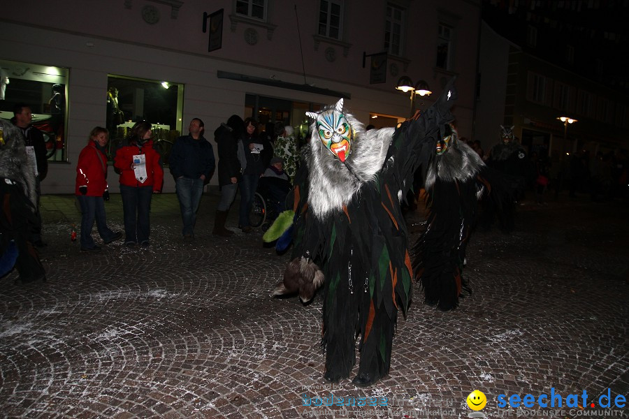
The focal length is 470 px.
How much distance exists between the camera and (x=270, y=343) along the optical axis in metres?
3.92

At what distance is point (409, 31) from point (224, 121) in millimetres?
8599

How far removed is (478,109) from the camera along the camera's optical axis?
2548 centimetres

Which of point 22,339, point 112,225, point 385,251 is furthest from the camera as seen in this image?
point 112,225

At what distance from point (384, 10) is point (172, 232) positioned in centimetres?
1243

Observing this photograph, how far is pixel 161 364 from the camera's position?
349 centimetres

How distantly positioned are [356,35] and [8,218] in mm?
13523

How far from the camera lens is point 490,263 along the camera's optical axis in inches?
279

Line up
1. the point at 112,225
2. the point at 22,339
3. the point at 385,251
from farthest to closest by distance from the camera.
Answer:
the point at 112,225 > the point at 22,339 > the point at 385,251

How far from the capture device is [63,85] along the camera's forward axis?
1144cm

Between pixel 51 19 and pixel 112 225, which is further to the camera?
pixel 51 19

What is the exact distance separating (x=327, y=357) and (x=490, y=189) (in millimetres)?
2842

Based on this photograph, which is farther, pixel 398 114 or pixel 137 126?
pixel 398 114

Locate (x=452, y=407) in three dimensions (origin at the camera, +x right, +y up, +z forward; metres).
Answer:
(0.89, -1.28, 3.05)

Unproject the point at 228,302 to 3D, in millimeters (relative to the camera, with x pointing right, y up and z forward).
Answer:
(-885, -957, 4895)

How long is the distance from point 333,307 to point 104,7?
11.2 m

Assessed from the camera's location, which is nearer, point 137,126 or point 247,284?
point 247,284

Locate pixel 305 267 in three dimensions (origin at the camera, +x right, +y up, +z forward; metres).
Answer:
(-0.07, -0.42, 3.45)

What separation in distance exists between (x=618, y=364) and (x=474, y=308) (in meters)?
1.42

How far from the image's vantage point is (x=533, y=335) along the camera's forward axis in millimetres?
4312

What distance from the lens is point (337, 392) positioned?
3.20 meters

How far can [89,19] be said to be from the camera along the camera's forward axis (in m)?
11.3

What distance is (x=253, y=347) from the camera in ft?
12.6
